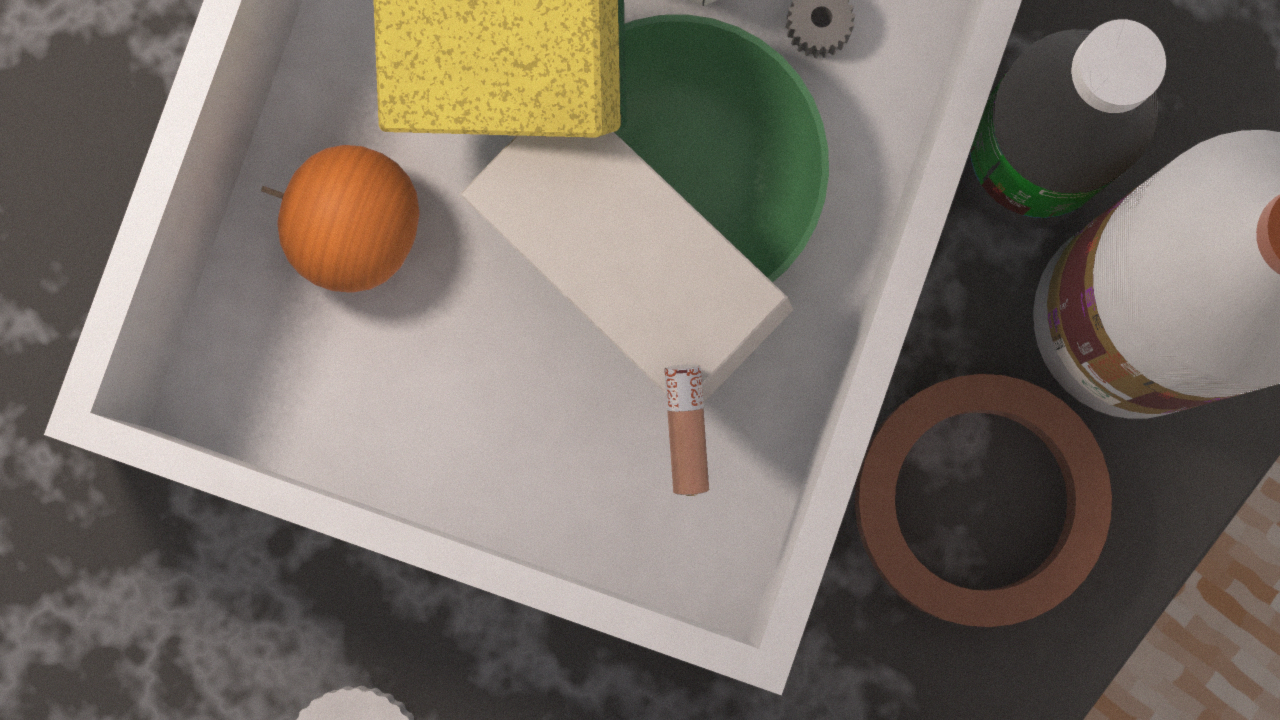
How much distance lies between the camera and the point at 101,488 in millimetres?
1149

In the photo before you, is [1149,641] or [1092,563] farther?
[1149,641]

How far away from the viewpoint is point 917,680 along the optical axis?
114.2cm

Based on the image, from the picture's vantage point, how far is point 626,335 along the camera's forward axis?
106.8 cm

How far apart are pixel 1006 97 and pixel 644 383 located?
0.220 meters

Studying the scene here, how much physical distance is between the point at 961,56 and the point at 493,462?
0.868 ft

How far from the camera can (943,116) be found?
3.414ft

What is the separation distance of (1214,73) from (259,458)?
444mm

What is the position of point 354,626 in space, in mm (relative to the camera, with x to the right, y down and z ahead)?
(-122, 114, 1144)

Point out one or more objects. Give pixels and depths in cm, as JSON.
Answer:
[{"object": "box", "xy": [629, 254], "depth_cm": 107.1}, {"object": "battery", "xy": [686, 429], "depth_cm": 104.9}]

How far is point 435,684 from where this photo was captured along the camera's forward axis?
1142 millimetres

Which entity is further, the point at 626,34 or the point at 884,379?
the point at 626,34

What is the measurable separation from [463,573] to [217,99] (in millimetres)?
213

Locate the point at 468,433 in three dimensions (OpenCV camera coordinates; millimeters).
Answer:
(-73, 31, 1147)

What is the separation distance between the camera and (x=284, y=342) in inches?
45.28

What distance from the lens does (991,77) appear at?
104.0cm

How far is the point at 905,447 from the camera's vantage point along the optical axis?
112.5 centimetres

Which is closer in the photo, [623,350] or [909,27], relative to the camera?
[623,350]
